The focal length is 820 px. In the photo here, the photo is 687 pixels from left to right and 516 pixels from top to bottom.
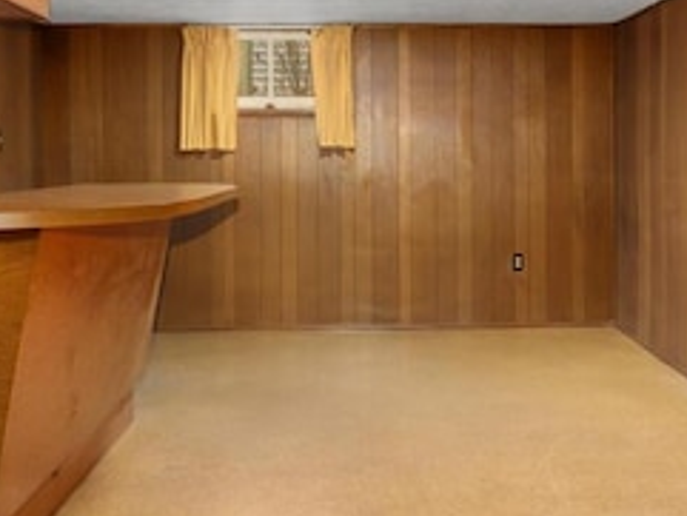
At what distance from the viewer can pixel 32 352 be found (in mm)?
2420

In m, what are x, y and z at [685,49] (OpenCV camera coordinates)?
(1.92, -1.17, 4.43)

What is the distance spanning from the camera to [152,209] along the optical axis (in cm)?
250

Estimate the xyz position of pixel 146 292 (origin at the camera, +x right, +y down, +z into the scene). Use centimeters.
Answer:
(-83, 13, 355)

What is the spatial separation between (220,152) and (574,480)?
3.40 metres

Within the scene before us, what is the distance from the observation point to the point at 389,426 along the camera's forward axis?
3.92 metres

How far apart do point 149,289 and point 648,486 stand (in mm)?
2164

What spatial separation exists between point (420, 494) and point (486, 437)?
0.69 m

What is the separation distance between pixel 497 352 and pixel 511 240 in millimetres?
937

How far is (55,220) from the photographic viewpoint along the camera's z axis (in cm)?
211

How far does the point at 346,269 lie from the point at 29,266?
3.69m

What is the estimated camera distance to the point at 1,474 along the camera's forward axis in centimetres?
243

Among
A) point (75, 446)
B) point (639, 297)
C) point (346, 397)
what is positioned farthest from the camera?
point (639, 297)

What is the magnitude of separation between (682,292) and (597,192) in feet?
4.14

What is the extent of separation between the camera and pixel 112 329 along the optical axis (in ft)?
10.4

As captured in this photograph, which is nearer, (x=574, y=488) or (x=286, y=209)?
(x=574, y=488)

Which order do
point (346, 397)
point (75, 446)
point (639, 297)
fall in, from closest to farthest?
point (75, 446) < point (346, 397) < point (639, 297)

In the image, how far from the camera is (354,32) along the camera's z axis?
5.56 m

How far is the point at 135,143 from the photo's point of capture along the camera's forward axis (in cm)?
571

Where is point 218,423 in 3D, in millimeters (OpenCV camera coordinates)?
(-583, 761, 3992)

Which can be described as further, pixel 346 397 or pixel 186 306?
pixel 186 306

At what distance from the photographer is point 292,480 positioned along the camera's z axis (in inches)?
130
